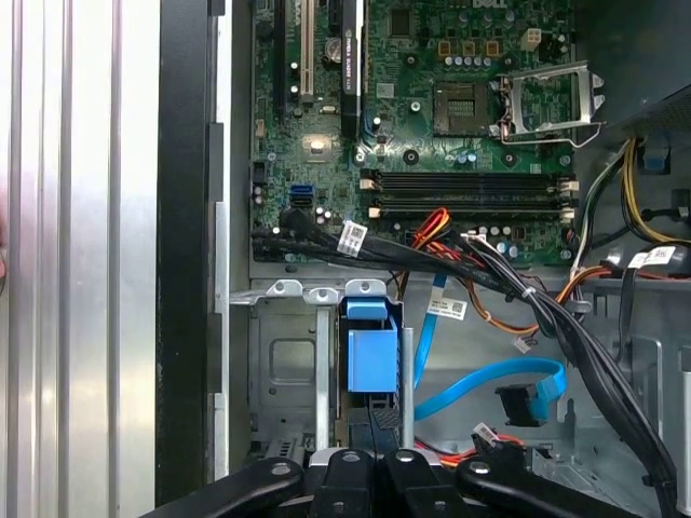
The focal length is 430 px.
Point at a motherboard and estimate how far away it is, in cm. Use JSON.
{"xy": [380, 107], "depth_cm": 32.6}
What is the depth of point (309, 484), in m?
0.106
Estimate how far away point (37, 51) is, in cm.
34.1
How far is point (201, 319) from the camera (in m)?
0.164
